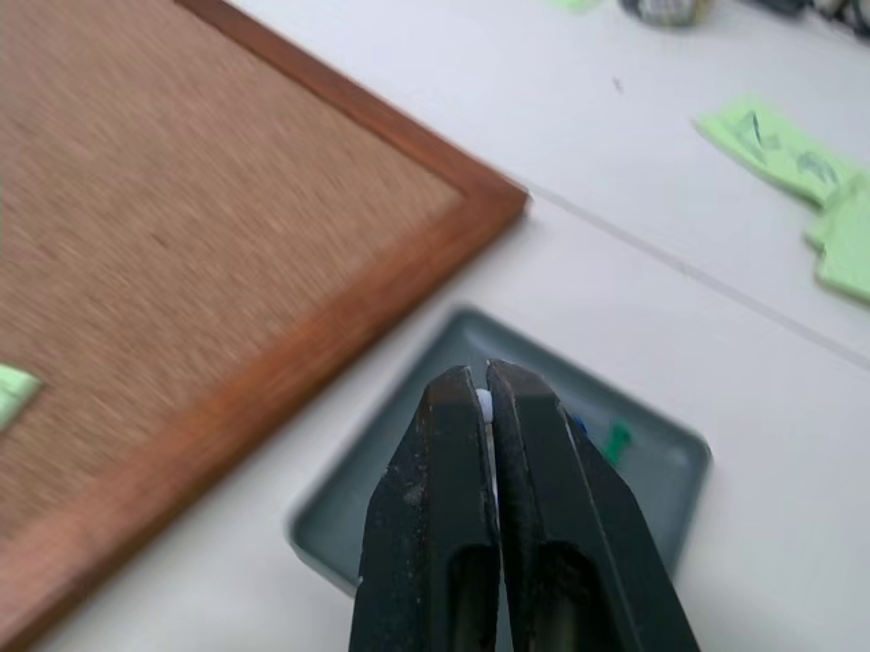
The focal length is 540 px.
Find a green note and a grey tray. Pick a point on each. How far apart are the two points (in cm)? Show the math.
Green note: at (748, 129), depth ≈ 29.1 cm
Grey tray: at (662, 465), depth ≈ 16.4 cm
Gap across the image ≈ 18.3 cm
Depth gap = 29.1 - 16.4 = 12.7 cm
Distance = √(gap across the image² + depth gap²) = √(18.3² + 12.7²) = 22.3 cm
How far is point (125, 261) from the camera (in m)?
0.169
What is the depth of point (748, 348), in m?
0.205
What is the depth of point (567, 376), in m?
0.176
